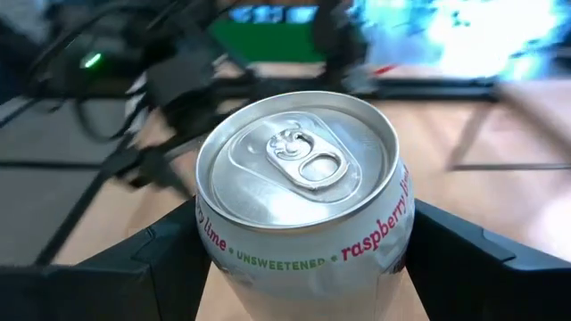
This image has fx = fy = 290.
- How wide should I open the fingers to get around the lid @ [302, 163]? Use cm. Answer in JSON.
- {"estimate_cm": 5.2}
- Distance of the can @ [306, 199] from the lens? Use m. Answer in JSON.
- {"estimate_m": 0.073}
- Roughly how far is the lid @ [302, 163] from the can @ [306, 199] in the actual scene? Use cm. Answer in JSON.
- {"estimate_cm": 1.1}
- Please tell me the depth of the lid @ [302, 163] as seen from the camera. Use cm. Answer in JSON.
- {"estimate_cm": 7.9}
